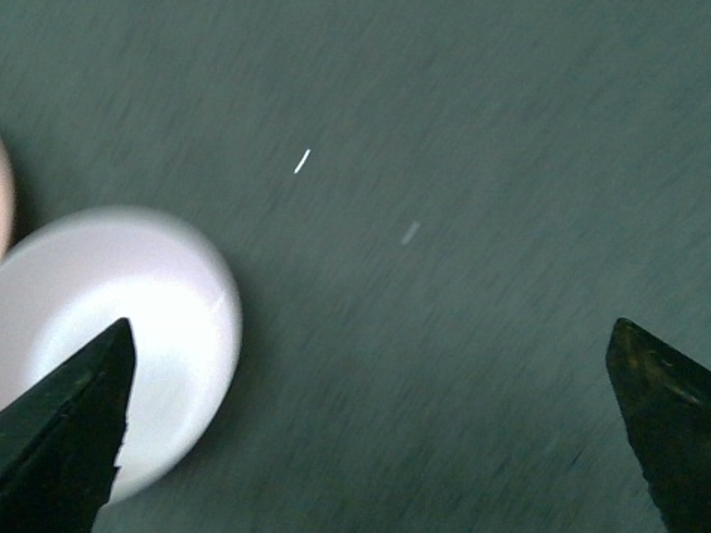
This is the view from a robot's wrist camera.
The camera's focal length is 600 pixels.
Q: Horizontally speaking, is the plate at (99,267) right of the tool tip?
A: nope
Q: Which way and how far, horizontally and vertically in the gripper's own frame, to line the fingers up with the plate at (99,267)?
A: left 11.0 cm, down 10.0 cm
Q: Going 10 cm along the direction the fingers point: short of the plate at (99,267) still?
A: yep
